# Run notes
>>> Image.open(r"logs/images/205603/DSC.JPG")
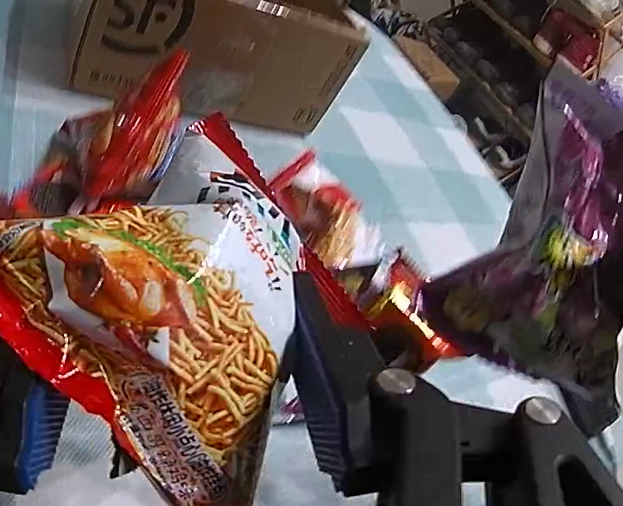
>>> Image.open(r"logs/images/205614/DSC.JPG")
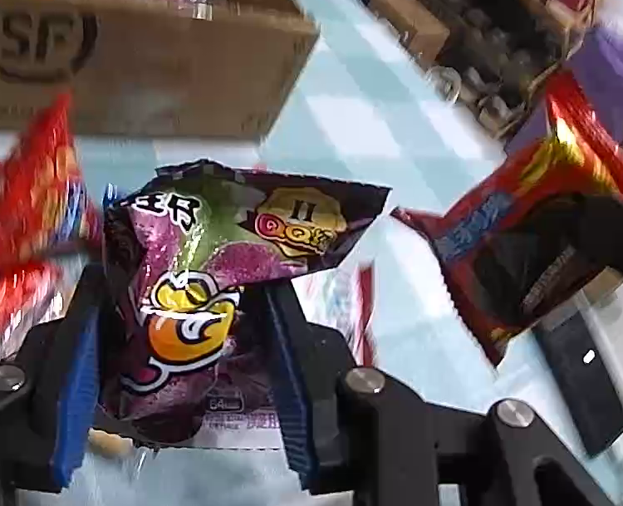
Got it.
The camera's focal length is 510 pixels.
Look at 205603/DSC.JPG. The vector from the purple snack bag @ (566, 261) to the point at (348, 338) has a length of 94 mm.
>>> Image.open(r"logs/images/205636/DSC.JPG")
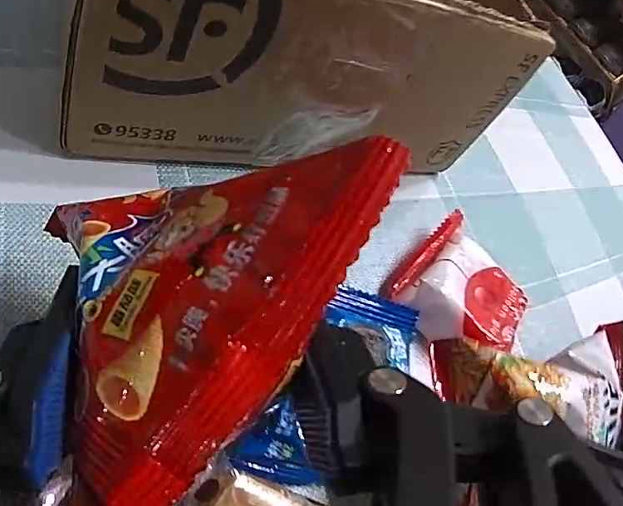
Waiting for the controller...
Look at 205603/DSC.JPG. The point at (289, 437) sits 285 mm from the camera.
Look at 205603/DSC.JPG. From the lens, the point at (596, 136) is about 151 mm away.
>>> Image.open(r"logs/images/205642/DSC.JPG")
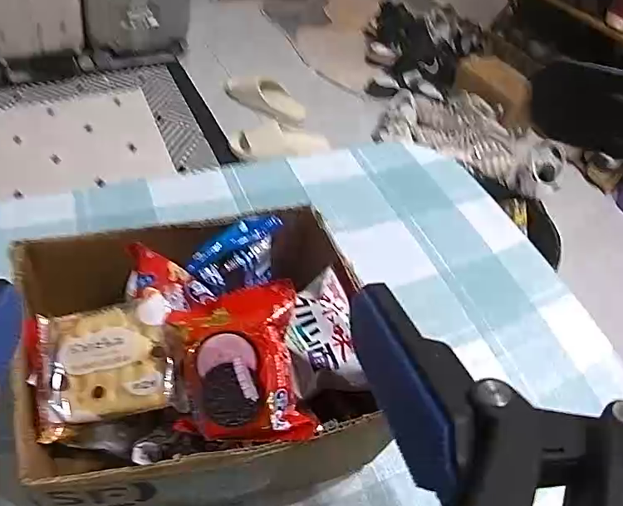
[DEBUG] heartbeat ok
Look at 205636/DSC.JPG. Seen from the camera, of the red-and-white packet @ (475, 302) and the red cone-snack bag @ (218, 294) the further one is the red-and-white packet.
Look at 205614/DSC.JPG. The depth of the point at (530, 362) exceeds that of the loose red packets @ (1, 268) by 199 mm.
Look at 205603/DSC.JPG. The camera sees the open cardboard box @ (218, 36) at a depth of 361 mm.
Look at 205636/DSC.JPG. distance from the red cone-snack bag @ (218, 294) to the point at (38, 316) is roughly 122 mm
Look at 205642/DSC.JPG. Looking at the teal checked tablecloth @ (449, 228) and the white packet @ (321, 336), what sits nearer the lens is the white packet.
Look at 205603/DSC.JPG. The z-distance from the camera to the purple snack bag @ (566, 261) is 152 mm.
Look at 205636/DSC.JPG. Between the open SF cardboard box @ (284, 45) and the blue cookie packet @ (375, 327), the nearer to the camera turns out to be the open SF cardboard box.
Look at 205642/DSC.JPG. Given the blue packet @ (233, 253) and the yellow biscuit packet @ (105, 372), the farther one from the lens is the blue packet.
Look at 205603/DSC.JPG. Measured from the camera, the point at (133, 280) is 79 mm away.
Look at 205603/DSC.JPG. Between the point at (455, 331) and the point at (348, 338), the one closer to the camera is the point at (348, 338).
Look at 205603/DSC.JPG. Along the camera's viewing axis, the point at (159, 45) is 350 mm out.
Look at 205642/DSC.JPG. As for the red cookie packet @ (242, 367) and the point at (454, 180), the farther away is the point at (454, 180).
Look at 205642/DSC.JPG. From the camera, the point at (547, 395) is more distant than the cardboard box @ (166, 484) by 192 mm.
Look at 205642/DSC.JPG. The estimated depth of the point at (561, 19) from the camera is 1658 mm.
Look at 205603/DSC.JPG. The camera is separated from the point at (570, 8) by 1616 mm.
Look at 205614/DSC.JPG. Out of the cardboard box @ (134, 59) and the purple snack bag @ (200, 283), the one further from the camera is the cardboard box.
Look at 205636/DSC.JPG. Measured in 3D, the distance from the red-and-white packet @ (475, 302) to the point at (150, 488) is 199 mm.
